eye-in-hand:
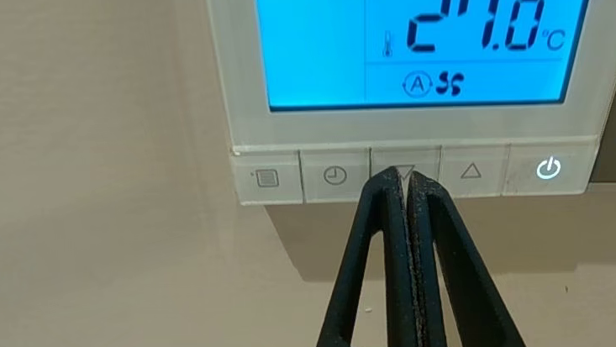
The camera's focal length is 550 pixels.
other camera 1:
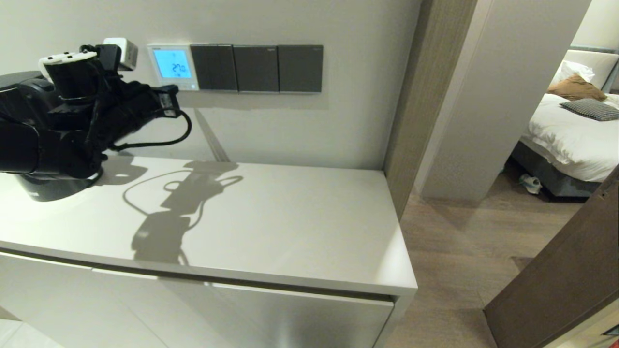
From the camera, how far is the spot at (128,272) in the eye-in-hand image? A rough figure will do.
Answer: 7 inches
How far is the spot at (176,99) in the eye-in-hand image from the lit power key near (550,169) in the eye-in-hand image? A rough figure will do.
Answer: 4 inches
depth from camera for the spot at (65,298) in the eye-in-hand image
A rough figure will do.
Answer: 7 inches
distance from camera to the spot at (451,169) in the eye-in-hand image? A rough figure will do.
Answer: 5 inches
